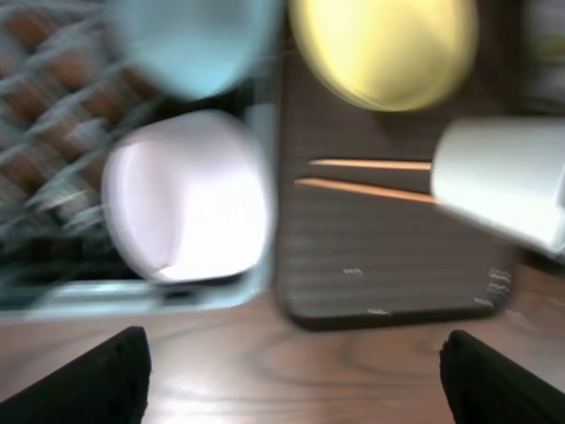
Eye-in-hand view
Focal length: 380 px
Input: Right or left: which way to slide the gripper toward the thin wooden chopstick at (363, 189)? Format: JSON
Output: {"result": "right"}
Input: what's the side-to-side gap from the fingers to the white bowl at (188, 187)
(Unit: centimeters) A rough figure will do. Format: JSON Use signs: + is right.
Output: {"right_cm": -6}
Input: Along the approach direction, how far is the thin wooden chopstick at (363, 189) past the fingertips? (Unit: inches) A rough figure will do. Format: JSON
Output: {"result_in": 11}
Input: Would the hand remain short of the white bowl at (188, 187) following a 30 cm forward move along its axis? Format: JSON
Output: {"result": false}
